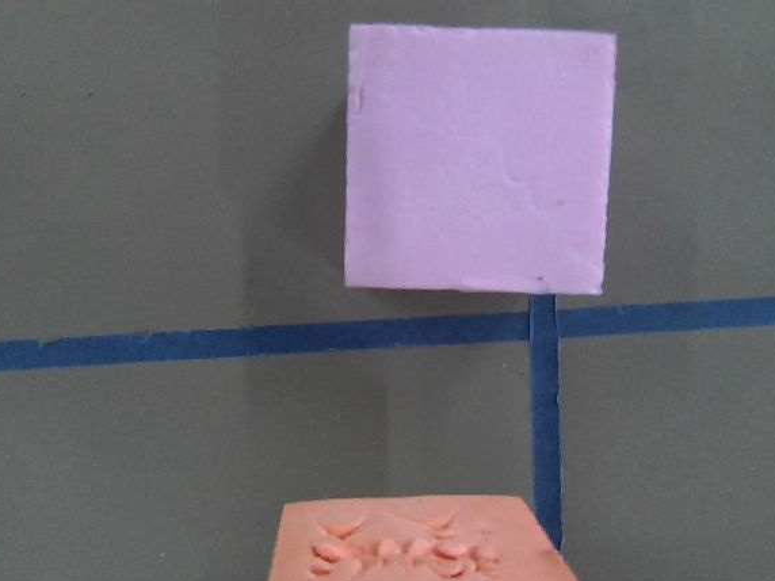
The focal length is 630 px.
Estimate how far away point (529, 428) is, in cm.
21.7
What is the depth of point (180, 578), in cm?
21.9
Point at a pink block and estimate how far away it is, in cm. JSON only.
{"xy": [478, 168], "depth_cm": 14.8}
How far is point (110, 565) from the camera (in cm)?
21.7
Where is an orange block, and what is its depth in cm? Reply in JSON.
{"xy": [407, 572], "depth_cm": 12.4}
